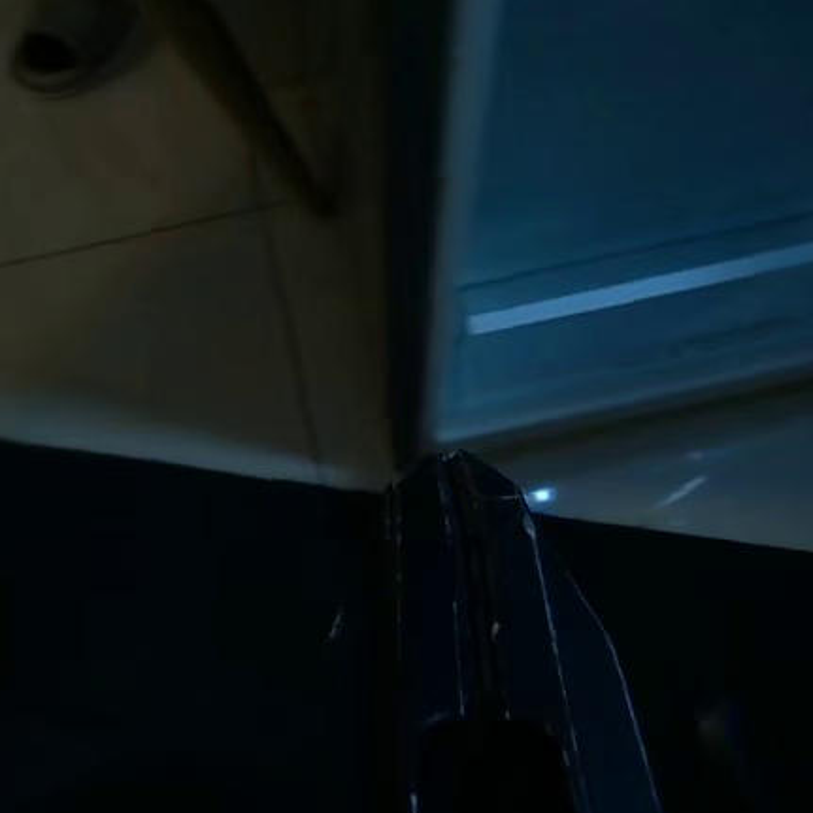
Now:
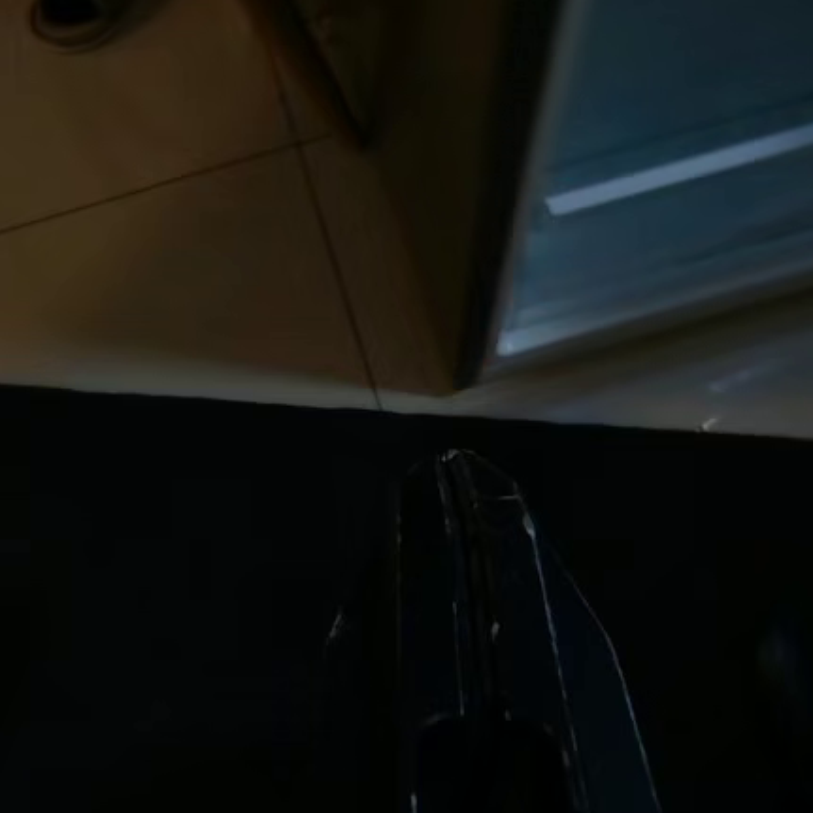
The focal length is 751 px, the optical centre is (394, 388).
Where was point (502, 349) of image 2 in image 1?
[436, 437]
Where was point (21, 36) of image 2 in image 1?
[2, 79]
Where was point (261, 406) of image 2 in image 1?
[202, 472]
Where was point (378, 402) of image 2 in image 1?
[320, 477]
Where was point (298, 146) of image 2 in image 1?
[264, 208]
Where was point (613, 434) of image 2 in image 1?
[549, 526]
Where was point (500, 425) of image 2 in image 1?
hidden
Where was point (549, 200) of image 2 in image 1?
[465, 322]
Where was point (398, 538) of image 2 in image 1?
on the gripper
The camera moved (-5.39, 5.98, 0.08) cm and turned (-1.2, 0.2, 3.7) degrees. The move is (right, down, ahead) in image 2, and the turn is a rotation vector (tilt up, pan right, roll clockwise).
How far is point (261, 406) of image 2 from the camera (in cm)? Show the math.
Match in image 1: (202, 472)
Lens distortion: small
With the camera's turn undone = (202, 472) rotated by (1.2, -0.2, -3.7) degrees = (205, 468)
Parallax in y = 468 − 406 = 62 px
Pixels from centre = 468 − 388 = 80 px
Depth = (focal length × move down − pixels from centre × move ahead) ÷ parallax = (751 × 5.98 − 80 × 0.08) ÷ 62 = (4490.98 − 6.4) ÷ 62 = 4484.58 ÷ 62 = 72.3 cm
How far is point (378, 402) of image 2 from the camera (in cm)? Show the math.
Match in image 1: (320, 477)
Lens distortion: small
With the camera's turn undone = (320, 477) rotated by (1.2, -0.2, -3.7) degrees = (323, 466)
Parallax in y = 466 − 402 = 64 px
Pixels from centre = 466 − 388 = 78 px
Depth = (focal length × move down − pixels from centre × move ahead) ÷ parallax = (751 × 5.98 − 78 × 0.08) ÷ 64 = (4490.98 − 6.24) ÷ 64 = 4484.74 ÷ 64 = 70.1 cm
